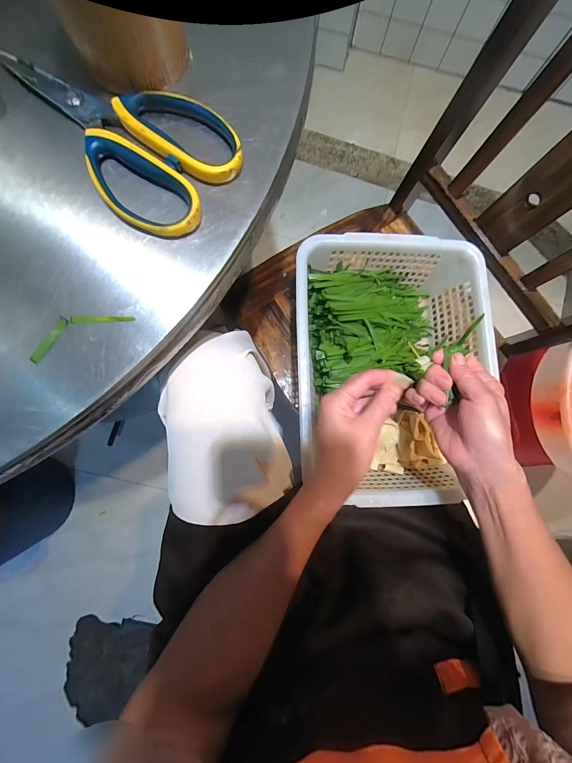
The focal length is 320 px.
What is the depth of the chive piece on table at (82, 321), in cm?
22.2
